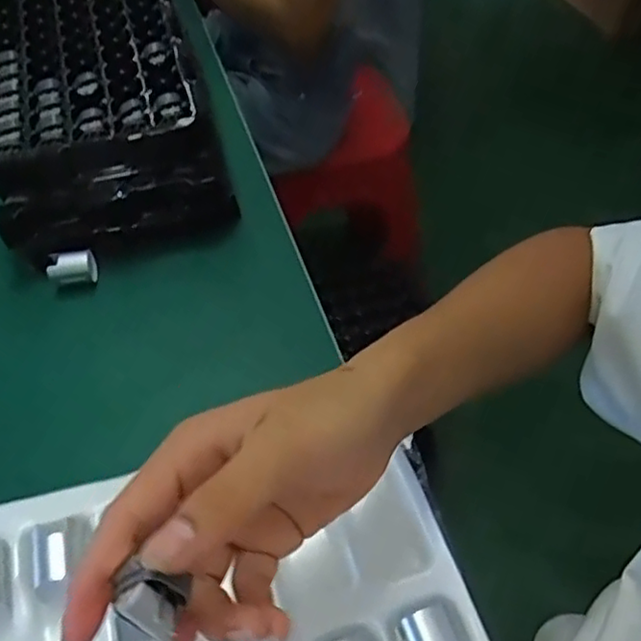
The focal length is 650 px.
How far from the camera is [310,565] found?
0.352 m

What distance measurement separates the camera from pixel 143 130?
2.078 ft

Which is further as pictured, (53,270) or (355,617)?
(53,270)

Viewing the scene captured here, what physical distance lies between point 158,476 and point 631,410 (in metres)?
0.284

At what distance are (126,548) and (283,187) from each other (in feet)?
3.056

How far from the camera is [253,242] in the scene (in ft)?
2.135

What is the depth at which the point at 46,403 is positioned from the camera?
0.553 meters

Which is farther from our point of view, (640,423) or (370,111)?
(370,111)

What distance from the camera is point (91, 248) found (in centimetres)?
61.0

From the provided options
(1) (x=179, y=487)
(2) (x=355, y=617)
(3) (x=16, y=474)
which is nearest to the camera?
(1) (x=179, y=487)

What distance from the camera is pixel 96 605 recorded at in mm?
228

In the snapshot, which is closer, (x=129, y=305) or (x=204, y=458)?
(x=204, y=458)

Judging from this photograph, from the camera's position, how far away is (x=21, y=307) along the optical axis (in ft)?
1.938

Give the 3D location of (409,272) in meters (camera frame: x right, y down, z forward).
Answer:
(0.139, -0.074, 1.014)

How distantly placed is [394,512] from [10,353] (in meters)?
0.370

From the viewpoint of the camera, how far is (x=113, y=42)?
743mm

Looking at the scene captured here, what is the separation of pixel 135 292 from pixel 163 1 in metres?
0.394

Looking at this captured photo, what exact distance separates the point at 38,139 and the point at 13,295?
0.152m

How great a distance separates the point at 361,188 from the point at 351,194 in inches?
0.80

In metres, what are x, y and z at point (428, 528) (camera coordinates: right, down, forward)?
(0.060, 0.116, 0.358)

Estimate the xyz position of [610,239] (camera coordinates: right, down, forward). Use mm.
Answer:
(183, -51, 411)

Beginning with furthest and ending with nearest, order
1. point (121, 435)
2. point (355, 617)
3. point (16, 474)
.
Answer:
point (121, 435) > point (16, 474) > point (355, 617)

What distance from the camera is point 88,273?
593 millimetres
